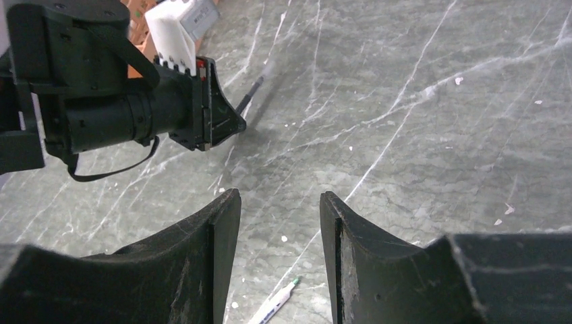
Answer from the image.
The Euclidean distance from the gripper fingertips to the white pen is 0.224 m.
